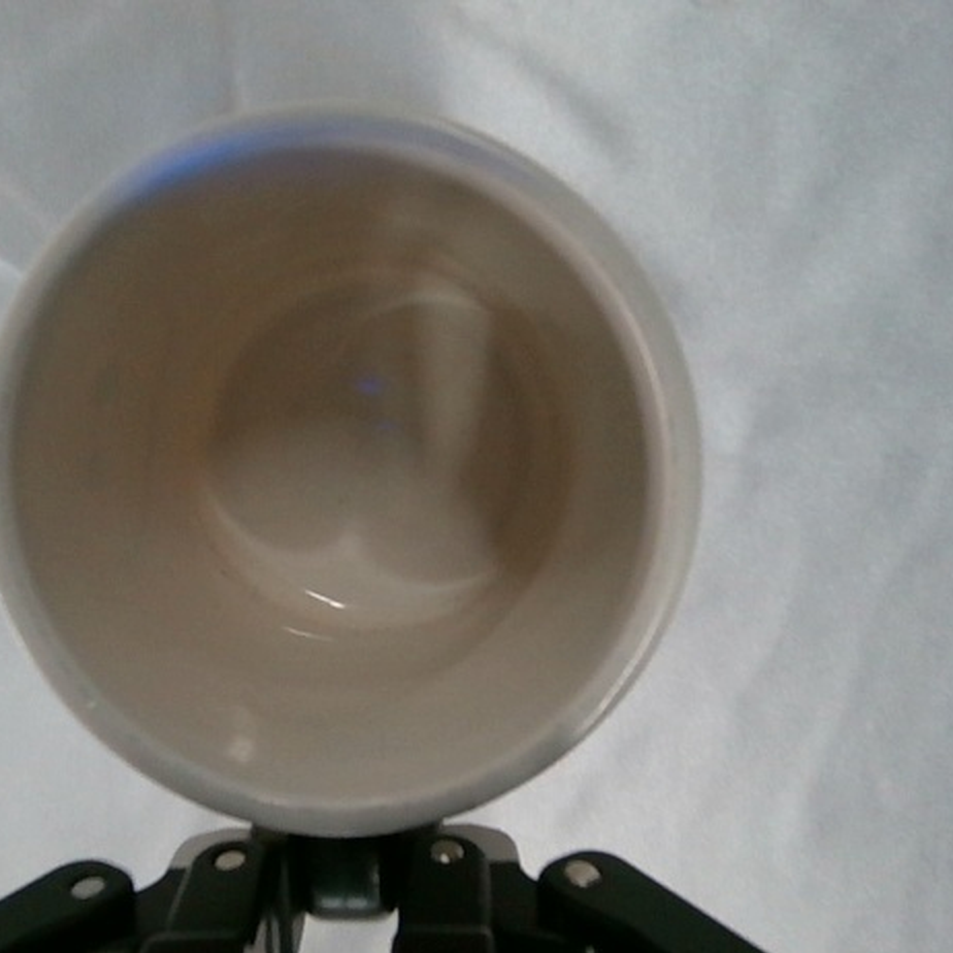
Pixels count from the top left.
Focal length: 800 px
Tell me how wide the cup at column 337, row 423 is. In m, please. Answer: Approximately 0.098 metres
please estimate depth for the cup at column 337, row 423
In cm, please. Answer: Approximately 18.0 centimetres
